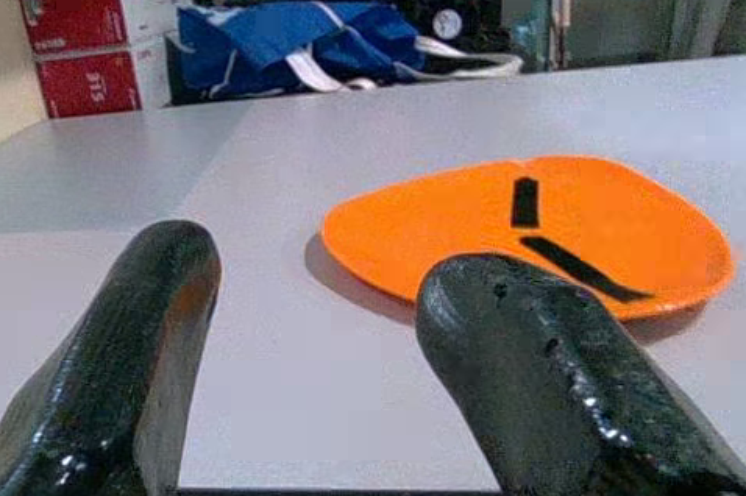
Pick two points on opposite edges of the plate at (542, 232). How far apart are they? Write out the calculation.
True size ≈ 24.2 cm
Endpoints: (328, 213), (729, 249)
Size in pixels = sqrt((729 - 328)^2 + (249 - 213)^2) = 403 px
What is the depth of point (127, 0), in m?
0.928
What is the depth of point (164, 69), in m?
1.050
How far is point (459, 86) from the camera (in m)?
0.852
